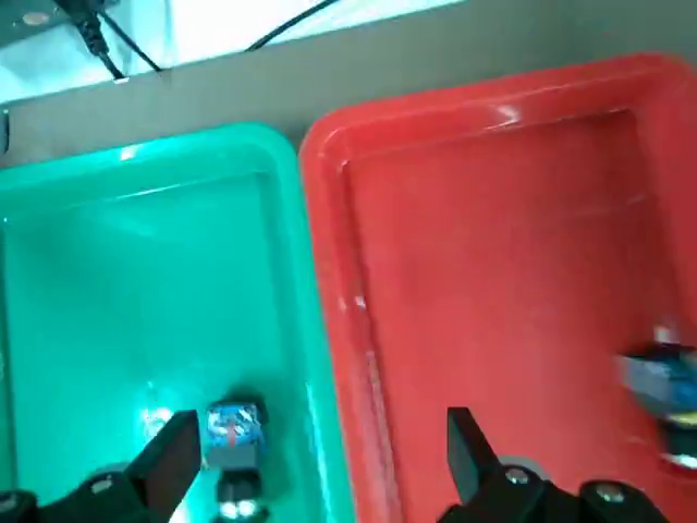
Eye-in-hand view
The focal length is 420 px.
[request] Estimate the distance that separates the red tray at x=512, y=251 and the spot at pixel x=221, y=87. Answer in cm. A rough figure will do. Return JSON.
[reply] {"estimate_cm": 25}
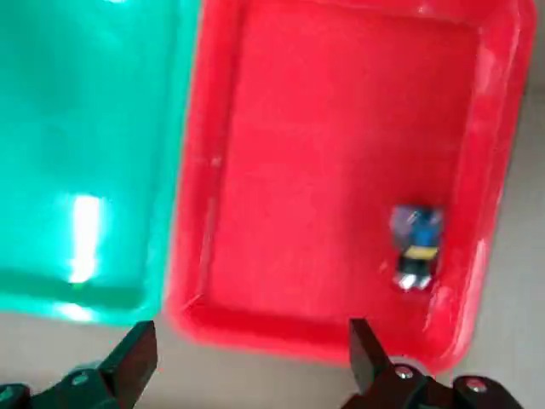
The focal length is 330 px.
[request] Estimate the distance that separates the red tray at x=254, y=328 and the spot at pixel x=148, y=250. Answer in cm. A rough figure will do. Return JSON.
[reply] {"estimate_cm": 12}
